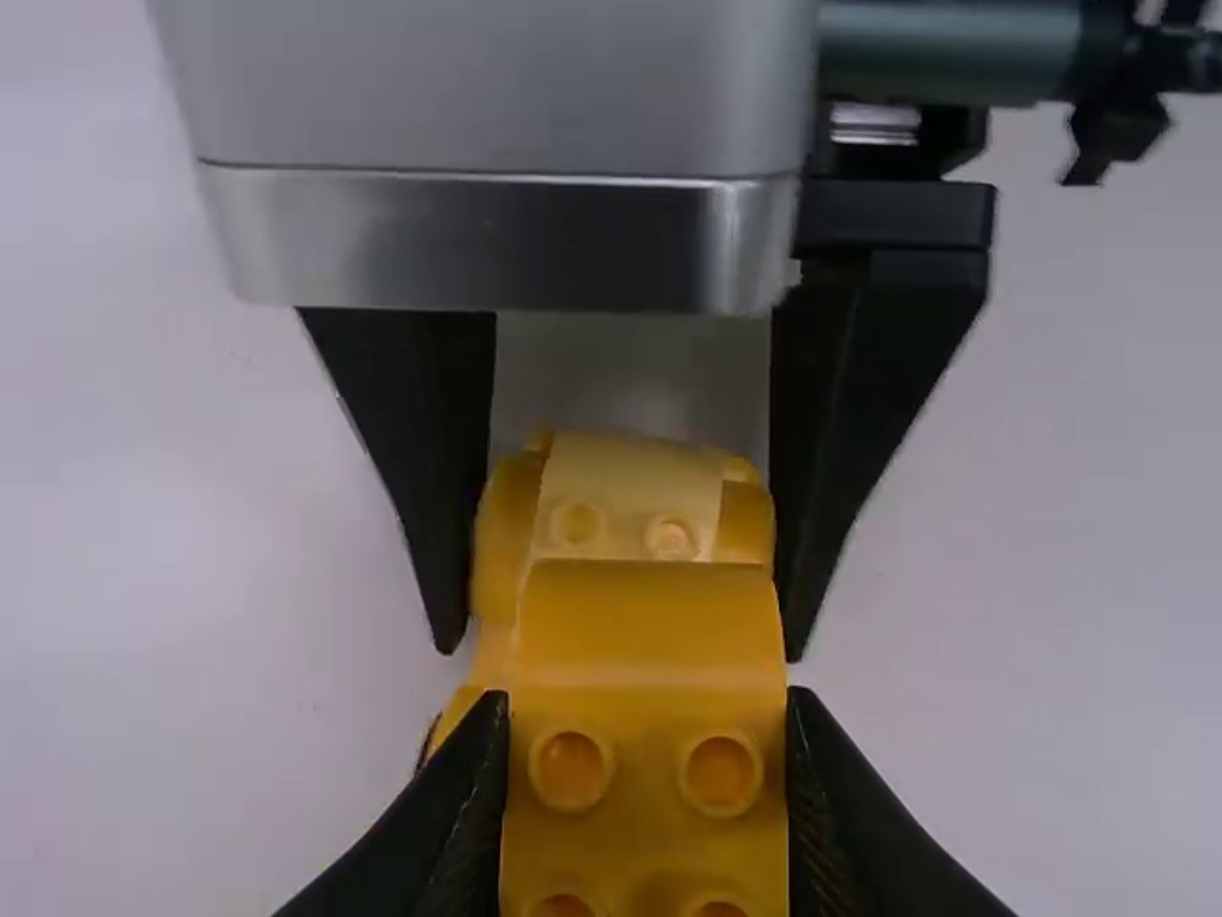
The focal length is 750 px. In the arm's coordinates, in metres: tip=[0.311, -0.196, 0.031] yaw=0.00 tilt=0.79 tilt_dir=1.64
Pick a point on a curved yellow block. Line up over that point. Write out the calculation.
Curved yellow block: at (652, 631)
Where the gripper would land: (631, 736)
Gap right in the image ≈ 0.003 m
Gap up in the image ≈ 0.012 m
Image right, in the arm's axes = (cos(yaw), sin(yaw)) = (cos(0.00), sin(0.00)) = (1.000, 0.000)
Image up, in the arm's axes = (-sin(yaw), cos(yaw)) = (0.000, 1.000)
Move = gap right * image right + gap up * image up = 0.003 * (1.000, 0.000) + 0.012 * (0.000, 1.000) = (0.003, 0.012) m
New position = tip + move = (0.311, -0.196) + (0.003, 0.012) = (0.314, -0.184) m
Distance to move = sqrt(0.003^2 + 0.012^2) = 0.012 m
Lined up already (within 0.02 m)? 0.012 < 0.02, so yes
